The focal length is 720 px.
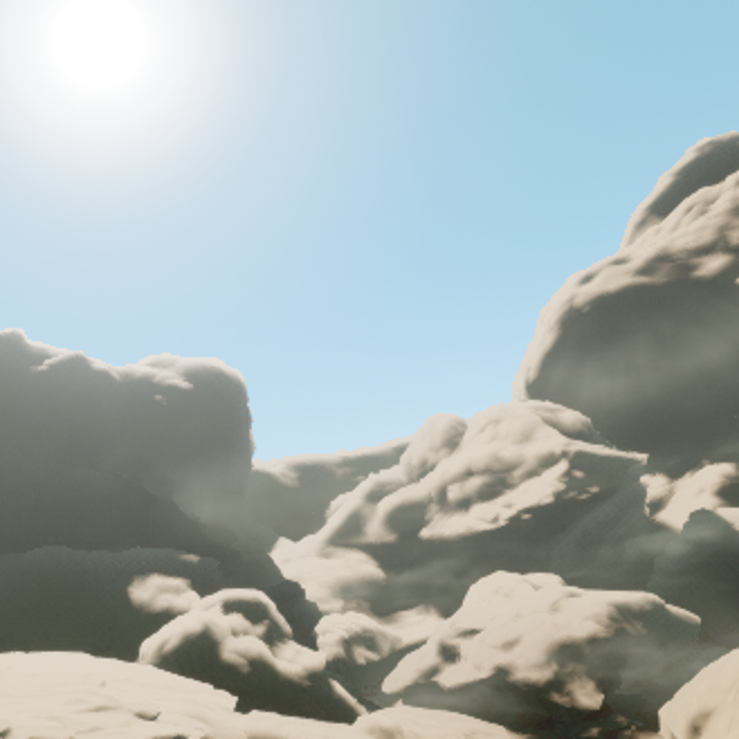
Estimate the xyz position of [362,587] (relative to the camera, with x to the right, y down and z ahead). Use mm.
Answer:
(-993, 22902, 73597)

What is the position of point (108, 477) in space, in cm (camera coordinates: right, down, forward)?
(-1957, 824, 5199)

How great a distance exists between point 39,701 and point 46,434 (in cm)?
4296

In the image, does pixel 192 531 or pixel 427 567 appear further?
pixel 427 567

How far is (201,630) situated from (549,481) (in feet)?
135

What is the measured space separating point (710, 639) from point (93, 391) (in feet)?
176

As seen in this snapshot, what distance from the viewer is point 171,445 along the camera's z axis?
2287 inches

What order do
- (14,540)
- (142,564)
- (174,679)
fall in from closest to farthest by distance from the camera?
(174,679) → (142,564) → (14,540)

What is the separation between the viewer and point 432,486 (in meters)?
78.7

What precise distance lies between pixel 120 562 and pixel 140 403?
2151cm

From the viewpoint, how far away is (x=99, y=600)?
130 ft

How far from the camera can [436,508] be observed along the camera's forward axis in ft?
253

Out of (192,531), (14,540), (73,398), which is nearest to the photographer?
(14,540)

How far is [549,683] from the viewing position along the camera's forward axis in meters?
38.9

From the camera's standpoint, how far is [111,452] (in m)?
57.4

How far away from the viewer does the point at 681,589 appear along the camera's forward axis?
6003cm

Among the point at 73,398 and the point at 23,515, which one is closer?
the point at 23,515

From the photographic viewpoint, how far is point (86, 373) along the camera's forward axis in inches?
2457

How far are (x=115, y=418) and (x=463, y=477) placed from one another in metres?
35.3

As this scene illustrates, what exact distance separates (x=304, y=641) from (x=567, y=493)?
91.3 feet

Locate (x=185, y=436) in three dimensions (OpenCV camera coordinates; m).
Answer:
(-15.75, 5.95, 59.49)

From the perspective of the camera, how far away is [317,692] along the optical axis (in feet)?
105
